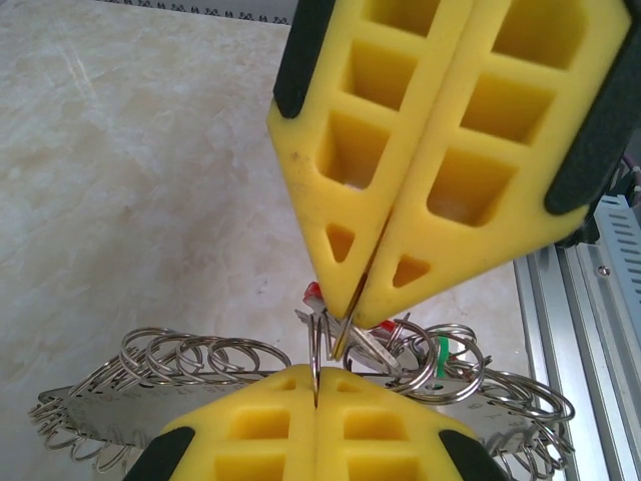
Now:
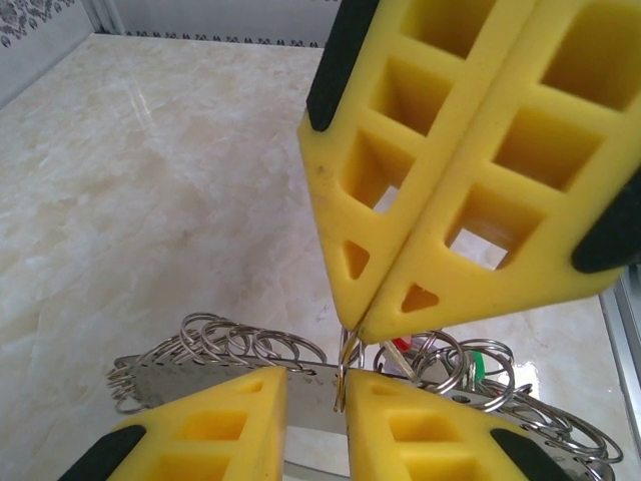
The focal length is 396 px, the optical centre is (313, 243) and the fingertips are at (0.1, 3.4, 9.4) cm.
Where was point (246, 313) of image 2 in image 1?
[188, 288]
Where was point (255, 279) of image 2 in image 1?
[198, 254]
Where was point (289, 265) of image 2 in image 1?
[232, 240]
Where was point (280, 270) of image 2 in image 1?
[223, 245]
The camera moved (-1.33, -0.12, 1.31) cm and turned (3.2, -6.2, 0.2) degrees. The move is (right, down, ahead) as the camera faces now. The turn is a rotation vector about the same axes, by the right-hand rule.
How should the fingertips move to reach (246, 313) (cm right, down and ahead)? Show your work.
Match in image 1: (188, 288)
Lens distortion: small
Without the rotation = (188, 288) rotated by (-3.2, 6.2, -0.2) degrees = (233, 309)
Shift in x = 233 − 246 = -13 px
Pixels from centre = 233 − 313 = -80 px
Depth = (focal length × move right − pixels from centre × move ahead) / shift = (396 × (-1.33) − (-80) × 1.31) / (-13) = (-526.68 − (-104.8)) / (-13) = -421.88 / (-13) = 32.5 cm
Right of the camera = (x − centre x) × depth / focal length = (246 − 313) × 32.5 / 396 = -5.5 cm
Down from the camera = (y − centre y) × depth / focal length = (313 − 243) × 32.5 / 396 = 5.7 cm
Offset = (right, down, depth) − fingertips = (-5.5, 5.7, 32.5) − (0.1, 3.4, 9.4) = (-5.6, 2.3, 23.1) cm
If I closed now, would that point be between the fingertips? no
